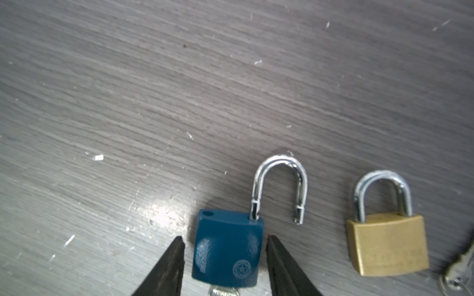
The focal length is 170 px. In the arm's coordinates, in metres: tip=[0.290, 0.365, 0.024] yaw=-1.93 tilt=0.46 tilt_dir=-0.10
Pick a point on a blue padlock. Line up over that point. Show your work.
Blue padlock: pixel (229, 233)
Where the gripper would land: (224, 244)
Gap right in the picture ≈ 0.003 m
Gap up in the picture ≈ 0.009 m
Picture right, in the arm's axes = (cos(yaw), sin(yaw)) = (cos(-1.93), sin(-1.93)) = (-0.352, -0.936)
Picture up, in the arm's axes = (-sin(yaw), cos(yaw)) = (0.936, -0.352)
Move = gap right * picture right + gap up * picture up = 0.003 * (-0.352, -0.936) + 0.009 * (0.936, -0.352) = (0.007, -0.006) m
Goal = tip + move = (0.290, 0.365) + (0.007, -0.006) = (0.297, 0.359) m
Distance to move = sqrt(0.007^2 + (-0.006)^2) = 0.009 m
Lined up already (within 0.02 m)? 0.009 < 0.02, so yes
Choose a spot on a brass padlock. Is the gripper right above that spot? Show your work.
Brass padlock: pixel (385, 236)
Where the gripper would land: (224, 244)
Gap right in the picture ≈ 0.086 m
Gap up in the picture ≈ 0.008 m
Picture right, in the arm's axes = (cos(yaw), sin(yaw)) = (cos(-1.93), sin(-1.93)) = (-0.352, -0.936)
Picture up, in the arm's axes = (-sin(yaw), cos(yaw)) = (0.936, -0.352)
Move = gap right * picture right + gap up * picture up = 0.086 * (-0.352, -0.936) + 0.008 * (0.936, -0.352) = (-0.023, -0.083) m
Goal = tip + move = (0.290, 0.365) + (-0.023, -0.083) = (0.267, 0.282) m
Distance to move = sqrt((-0.023)^2 + (-0.083)^2) = 0.086 m
Lined up (within 0.02 m)? 0.086 >= 0.02, so no
